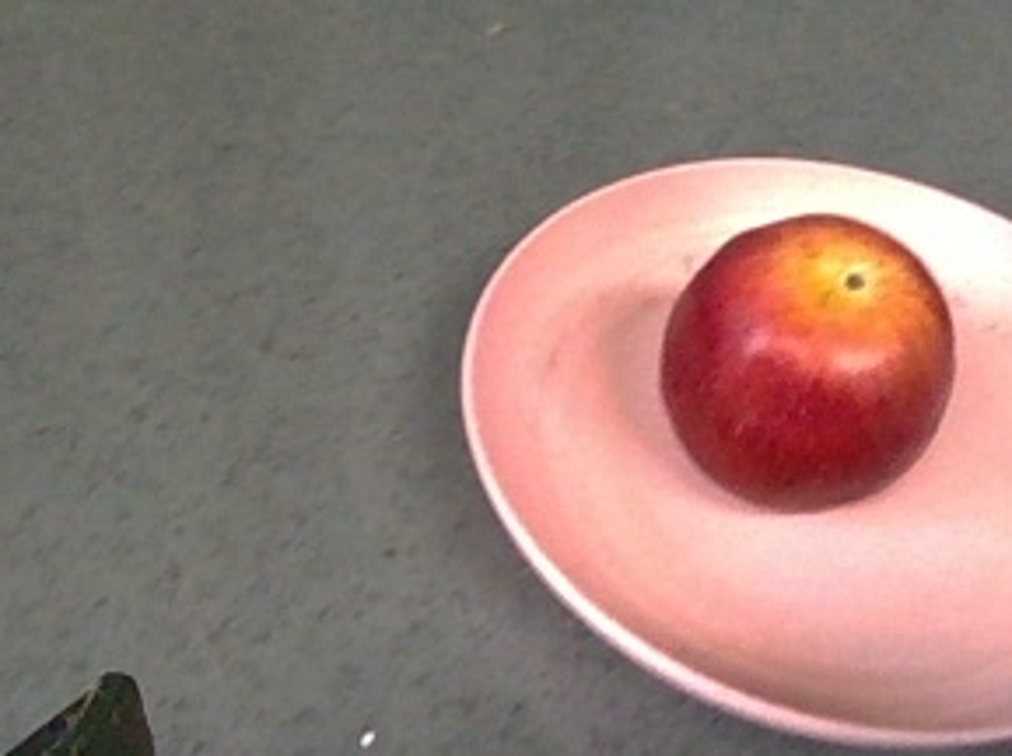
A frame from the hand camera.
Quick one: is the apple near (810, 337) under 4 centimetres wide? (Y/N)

N

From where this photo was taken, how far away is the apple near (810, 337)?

~35.5 centimetres

